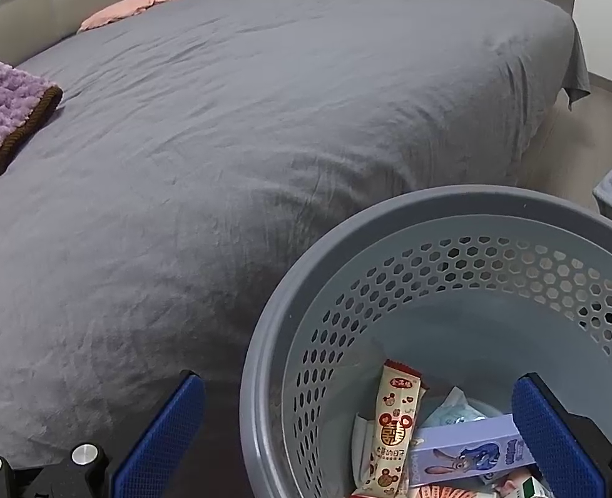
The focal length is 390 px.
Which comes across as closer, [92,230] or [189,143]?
[92,230]

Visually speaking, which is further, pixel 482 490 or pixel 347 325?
pixel 482 490

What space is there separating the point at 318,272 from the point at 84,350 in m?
0.143

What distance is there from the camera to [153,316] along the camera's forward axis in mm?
210

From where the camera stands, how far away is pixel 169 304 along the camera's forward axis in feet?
0.708

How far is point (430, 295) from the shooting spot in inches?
11.17

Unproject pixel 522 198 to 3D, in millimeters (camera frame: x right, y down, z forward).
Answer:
(141, -35, 223)

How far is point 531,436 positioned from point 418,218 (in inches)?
6.65

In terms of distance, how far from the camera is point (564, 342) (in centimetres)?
25.3

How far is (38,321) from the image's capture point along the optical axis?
0.631 ft

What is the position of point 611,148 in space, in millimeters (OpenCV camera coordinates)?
(1115, -397, 1060)

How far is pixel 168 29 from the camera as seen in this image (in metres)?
0.754

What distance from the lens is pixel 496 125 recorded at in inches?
18.95

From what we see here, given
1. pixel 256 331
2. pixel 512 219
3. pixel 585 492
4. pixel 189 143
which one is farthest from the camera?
pixel 189 143

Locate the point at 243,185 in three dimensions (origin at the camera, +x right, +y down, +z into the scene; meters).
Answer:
(-0.043, -0.044, 0.261)

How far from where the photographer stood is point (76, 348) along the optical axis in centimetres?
18.8

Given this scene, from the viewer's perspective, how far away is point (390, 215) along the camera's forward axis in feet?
0.748

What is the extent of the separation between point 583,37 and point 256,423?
2.198m

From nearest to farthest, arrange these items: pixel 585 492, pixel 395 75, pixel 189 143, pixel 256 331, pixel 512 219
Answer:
pixel 585 492, pixel 256 331, pixel 512 219, pixel 189 143, pixel 395 75

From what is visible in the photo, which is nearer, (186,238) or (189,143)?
(186,238)

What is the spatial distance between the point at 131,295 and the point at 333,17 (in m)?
0.590

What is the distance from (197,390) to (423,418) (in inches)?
13.04

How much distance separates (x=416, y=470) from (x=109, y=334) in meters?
0.262
